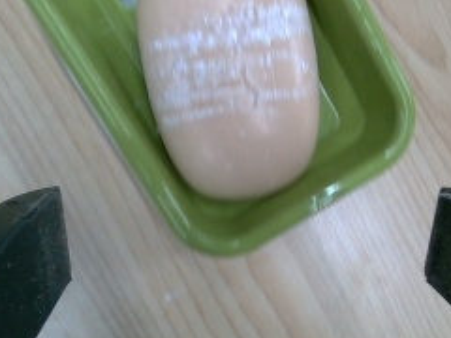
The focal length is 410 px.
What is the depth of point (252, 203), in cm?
15.2
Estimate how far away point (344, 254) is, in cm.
17.6
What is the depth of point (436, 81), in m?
0.167
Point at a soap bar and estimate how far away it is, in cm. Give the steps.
Location: (224, 23)
Edge pixels: (147, 87), (316, 74)
Size in the image = √((316 - 147)² + (87 - 74)²) = 169 px
True size ≈ 5.3 cm
Depth = focal length × true size / size in the image = 410 × 5.3 / 169 = 12.9 cm
